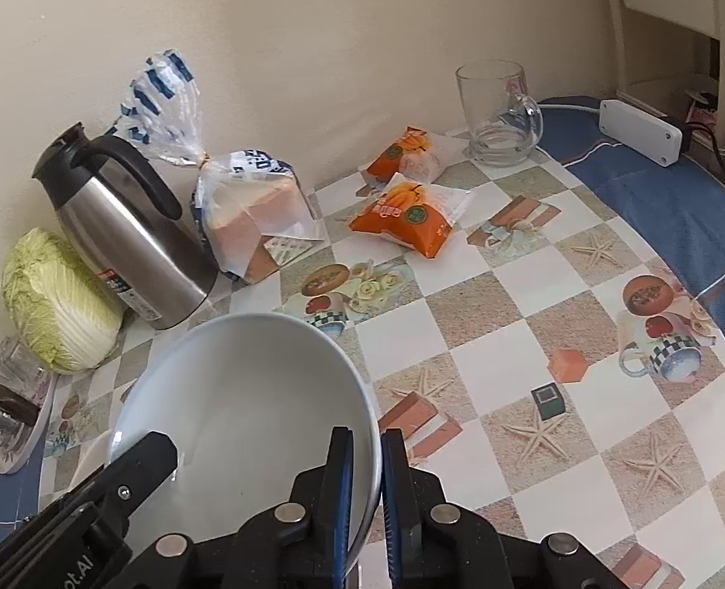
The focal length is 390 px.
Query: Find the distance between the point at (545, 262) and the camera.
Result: roughly 0.314 m
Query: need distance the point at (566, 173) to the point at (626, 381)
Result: roughly 0.258 m
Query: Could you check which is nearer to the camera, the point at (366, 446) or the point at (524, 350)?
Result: the point at (366, 446)
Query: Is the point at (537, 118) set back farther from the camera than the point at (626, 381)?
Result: yes
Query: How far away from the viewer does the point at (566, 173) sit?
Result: roughly 0.379 m
